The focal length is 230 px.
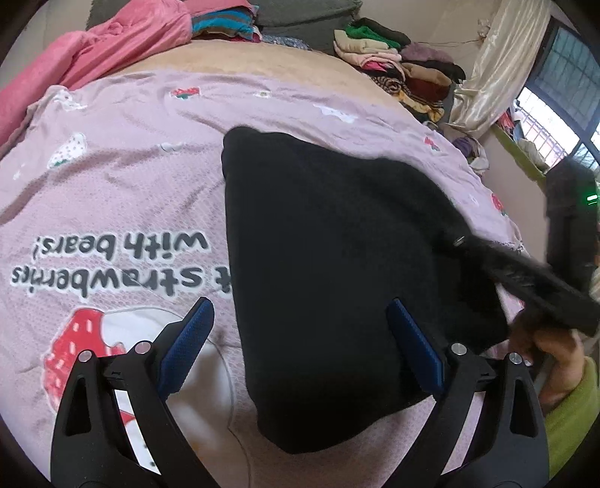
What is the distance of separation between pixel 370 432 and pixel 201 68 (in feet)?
2.640

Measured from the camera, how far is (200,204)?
188 millimetres

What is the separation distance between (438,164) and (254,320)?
520mm

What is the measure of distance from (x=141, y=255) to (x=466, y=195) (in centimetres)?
55.6

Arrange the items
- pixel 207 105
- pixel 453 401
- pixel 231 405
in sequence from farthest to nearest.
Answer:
pixel 207 105, pixel 231 405, pixel 453 401

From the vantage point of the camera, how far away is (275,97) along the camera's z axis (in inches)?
15.01

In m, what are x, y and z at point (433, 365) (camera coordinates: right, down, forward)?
(0.045, 0.043, 0.060)

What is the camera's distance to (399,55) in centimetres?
109.2

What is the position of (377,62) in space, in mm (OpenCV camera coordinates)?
(505, -1146, 1116)

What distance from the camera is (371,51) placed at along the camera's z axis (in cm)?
107.3

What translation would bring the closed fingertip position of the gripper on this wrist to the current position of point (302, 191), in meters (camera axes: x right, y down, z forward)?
(0.002, -0.070, 0.040)

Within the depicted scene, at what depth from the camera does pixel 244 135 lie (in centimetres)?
20.3

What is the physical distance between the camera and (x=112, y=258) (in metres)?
0.133

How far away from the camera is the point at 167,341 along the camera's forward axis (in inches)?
2.78

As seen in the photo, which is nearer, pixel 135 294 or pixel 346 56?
pixel 135 294

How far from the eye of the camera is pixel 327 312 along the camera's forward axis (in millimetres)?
121

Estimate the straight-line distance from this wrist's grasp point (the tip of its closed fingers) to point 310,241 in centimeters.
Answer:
3.8

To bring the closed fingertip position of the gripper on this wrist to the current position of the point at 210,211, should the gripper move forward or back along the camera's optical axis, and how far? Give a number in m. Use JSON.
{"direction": "forward", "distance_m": 0.056}

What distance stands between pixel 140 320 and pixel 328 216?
151mm

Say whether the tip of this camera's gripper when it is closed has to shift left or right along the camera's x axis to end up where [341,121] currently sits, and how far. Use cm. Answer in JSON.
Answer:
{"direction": "right", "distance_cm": 7.9}

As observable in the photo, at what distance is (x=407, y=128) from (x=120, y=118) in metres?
0.628

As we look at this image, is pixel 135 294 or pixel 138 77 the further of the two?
pixel 138 77

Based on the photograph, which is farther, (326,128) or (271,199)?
(326,128)

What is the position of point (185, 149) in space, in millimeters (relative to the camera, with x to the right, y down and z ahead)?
(-127, -99, 221)

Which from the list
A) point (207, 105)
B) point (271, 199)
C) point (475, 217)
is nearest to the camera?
point (271, 199)

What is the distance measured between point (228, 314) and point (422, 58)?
6.372 ft

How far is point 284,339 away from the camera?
4.38 inches
